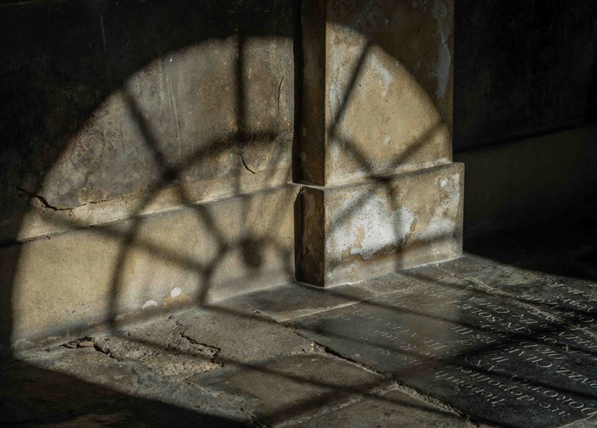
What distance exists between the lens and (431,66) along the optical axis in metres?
7.54

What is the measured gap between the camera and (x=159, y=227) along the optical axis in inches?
264

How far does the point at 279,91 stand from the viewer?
716cm

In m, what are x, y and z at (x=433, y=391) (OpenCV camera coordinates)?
(0.74, 0.97, 5.76)

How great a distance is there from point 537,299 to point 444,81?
1.72 meters

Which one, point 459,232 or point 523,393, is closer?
point 523,393

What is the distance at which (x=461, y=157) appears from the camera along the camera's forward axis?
840cm

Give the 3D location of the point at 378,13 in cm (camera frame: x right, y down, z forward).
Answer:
(54, -136, 712)

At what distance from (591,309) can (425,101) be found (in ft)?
6.15

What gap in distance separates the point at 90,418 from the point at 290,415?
3.46ft

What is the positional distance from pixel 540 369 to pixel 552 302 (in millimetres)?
1149

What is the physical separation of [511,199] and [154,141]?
11.4 feet

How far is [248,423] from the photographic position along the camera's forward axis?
543 cm

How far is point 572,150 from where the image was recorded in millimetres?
9227

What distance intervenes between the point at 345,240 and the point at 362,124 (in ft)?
2.68

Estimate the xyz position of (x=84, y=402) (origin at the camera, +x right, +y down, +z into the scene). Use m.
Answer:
(-1.16, 1.02, 5.71)

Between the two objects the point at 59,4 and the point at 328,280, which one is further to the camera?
the point at 328,280

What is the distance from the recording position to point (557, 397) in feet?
18.6

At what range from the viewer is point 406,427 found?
17.6 feet

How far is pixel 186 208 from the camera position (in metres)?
6.82

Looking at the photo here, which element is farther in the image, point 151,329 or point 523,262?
point 523,262
